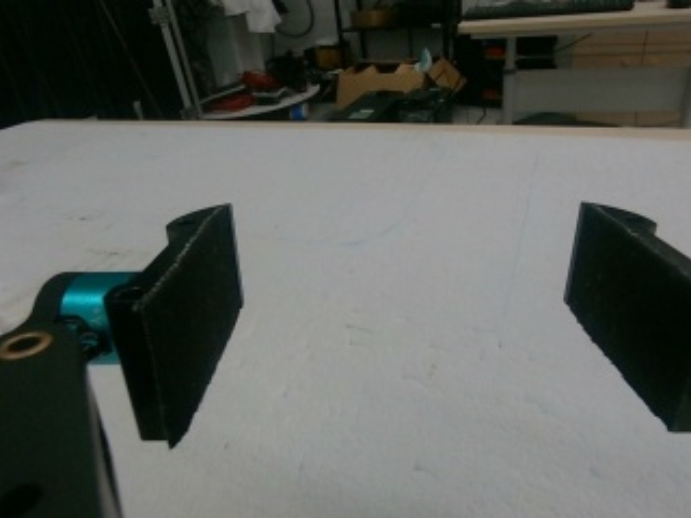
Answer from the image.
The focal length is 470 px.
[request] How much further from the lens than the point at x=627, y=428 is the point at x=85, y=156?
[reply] ~336 mm
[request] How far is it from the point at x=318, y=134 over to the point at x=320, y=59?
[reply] ~3011 mm
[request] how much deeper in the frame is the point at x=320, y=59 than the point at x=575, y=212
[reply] ~2926 mm
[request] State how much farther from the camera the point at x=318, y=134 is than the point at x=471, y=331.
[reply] ~257 mm
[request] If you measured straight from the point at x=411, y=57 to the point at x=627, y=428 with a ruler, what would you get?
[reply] ~3161 mm
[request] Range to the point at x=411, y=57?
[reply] ~2986 mm
